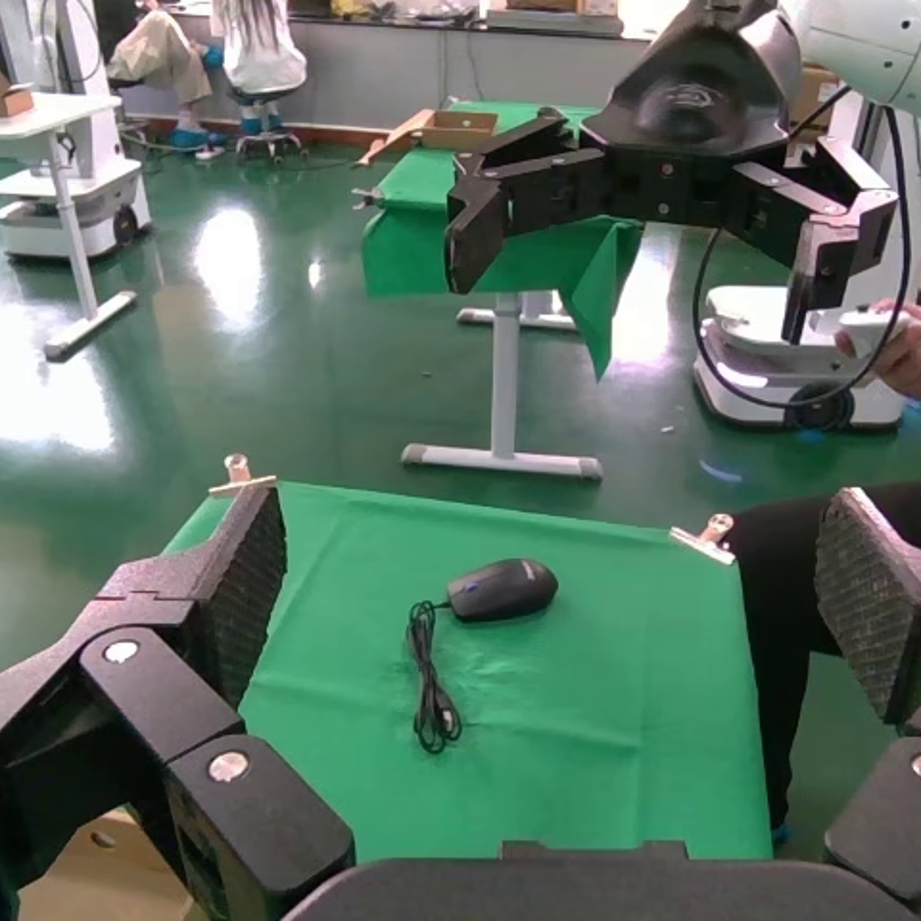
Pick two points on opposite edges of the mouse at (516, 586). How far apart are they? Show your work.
True size ~ 10.3 cm
Edges: (449, 604), (555, 577)
Size in pixels = sqrt((555 - 449)**2 + (604 - 577)**2) = 109 px
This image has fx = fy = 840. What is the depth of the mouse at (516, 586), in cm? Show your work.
Depth = focal length * true size / size in pixels = 840 * 10.3 / 109 = 79.4 cm
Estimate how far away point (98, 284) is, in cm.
323.8
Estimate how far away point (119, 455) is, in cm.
230.1
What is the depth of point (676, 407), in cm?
259.2
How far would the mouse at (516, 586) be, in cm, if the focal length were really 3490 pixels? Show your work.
Depth = focal length * true size / size in pixels = 3490 * 10.3 / 109 = 329.8 cm
